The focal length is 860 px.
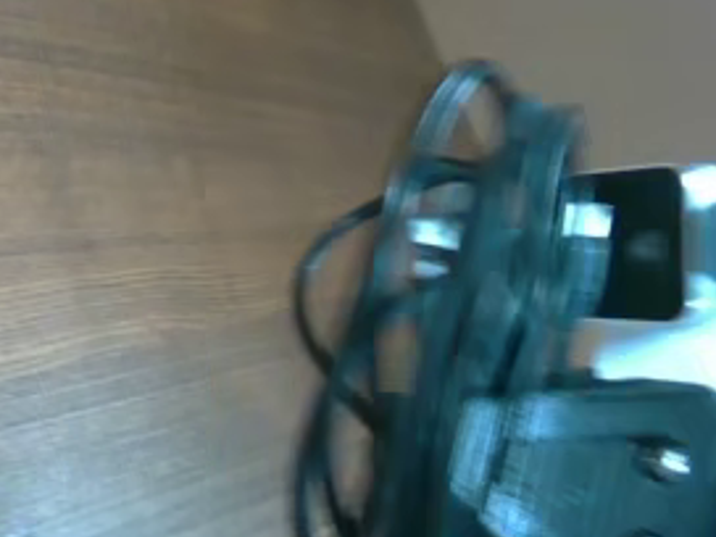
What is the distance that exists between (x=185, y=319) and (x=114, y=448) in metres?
0.088

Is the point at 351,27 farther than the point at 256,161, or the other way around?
the point at 351,27

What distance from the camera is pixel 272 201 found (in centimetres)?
53.4

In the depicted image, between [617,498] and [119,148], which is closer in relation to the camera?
[617,498]

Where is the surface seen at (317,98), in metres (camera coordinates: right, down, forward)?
(-0.032, -0.125, 0.636)

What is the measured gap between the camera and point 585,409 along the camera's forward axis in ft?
0.610

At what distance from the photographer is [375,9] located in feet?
2.624

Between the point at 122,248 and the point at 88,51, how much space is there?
0.114 metres

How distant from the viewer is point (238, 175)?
0.513 m

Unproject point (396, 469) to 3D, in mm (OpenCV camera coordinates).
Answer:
(7, 39, 168)

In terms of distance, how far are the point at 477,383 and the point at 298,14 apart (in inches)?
21.45

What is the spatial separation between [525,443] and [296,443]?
30.0 cm

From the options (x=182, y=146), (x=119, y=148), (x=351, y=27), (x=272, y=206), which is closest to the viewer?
(x=119, y=148)

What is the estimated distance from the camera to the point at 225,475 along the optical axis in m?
0.406

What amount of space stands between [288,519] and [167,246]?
0.502 feet

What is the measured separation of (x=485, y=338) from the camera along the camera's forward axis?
170 millimetres

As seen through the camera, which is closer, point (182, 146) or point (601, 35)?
point (182, 146)

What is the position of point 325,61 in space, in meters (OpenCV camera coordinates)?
(-0.027, -0.159, 0.668)

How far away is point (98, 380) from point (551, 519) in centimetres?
23.7

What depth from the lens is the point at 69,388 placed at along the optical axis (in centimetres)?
34.5

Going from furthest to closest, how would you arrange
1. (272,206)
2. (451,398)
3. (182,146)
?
(272,206) → (182,146) → (451,398)

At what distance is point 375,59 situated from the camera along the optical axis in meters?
0.754

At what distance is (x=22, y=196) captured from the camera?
1.189 feet
